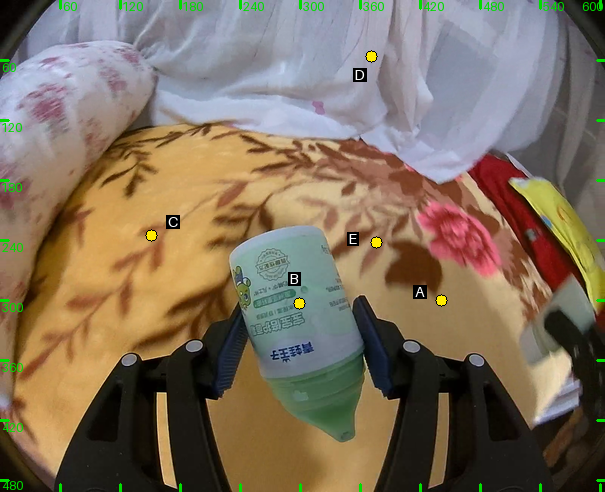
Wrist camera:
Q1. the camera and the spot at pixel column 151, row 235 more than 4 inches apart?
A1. Yes

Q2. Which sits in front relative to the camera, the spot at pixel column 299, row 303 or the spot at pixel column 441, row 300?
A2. The spot at pixel column 299, row 303

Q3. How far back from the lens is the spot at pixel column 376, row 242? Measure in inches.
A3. 11.5 inches

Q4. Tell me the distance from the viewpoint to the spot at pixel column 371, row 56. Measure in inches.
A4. 12.5 inches

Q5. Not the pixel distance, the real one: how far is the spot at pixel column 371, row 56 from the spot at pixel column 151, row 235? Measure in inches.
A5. 18.4 inches

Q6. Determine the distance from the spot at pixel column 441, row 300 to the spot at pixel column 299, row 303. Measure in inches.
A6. 9.7 inches

